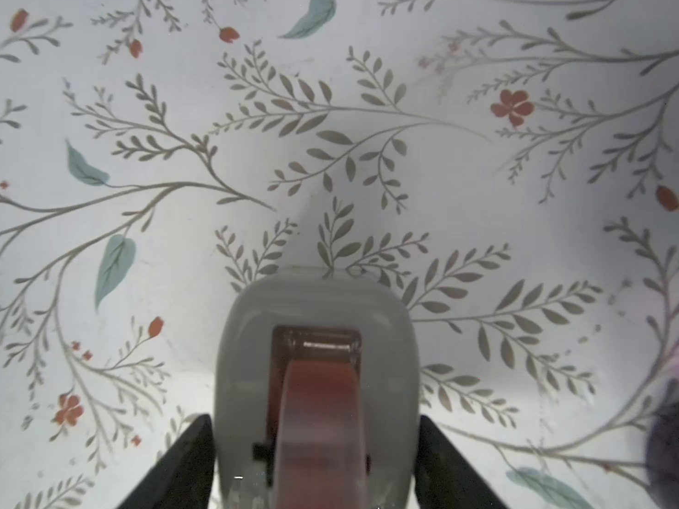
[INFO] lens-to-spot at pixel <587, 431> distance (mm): 124
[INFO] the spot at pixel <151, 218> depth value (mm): 129
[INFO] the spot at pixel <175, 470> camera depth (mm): 70
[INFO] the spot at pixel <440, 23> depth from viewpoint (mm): 134
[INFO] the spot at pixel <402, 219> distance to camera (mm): 129
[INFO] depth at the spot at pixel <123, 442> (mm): 123
